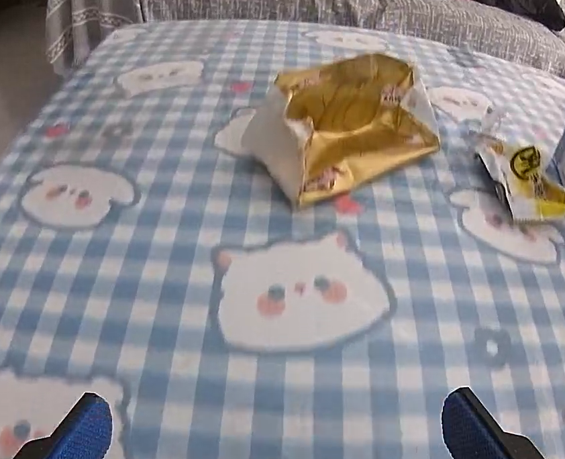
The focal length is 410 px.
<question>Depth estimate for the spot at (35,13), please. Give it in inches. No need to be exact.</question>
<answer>98 inches</answer>
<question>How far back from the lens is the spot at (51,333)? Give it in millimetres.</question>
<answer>208 millimetres</answer>
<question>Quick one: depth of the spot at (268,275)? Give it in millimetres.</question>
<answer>245 millimetres</answer>
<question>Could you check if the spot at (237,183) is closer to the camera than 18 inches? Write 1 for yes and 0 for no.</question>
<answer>1</answer>
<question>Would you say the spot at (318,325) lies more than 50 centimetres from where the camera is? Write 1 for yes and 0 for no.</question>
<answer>0</answer>
